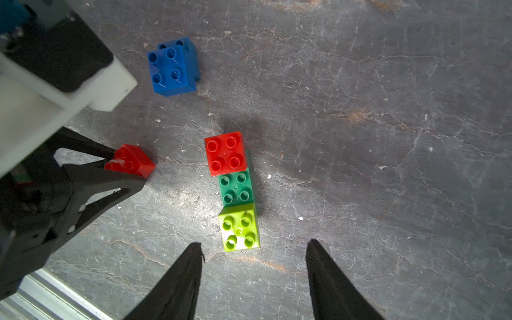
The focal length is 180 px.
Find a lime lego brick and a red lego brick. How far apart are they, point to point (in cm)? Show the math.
Lime lego brick: at (237, 217), depth ≈ 15.5 cm
Red lego brick: at (224, 147), depth ≈ 15.2 cm
Offset across the image ≈ 5.7 cm
Depth offset = 15.5 − 15.2 = 0.3 cm
Distance = √(offset across the image² + depth offset²) = √(5.7² + 0.3²) = 5.7 cm
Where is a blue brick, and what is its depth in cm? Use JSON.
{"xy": [173, 61], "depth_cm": 14.9}
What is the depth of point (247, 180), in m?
0.17
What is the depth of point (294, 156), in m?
0.19
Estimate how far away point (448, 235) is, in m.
0.18
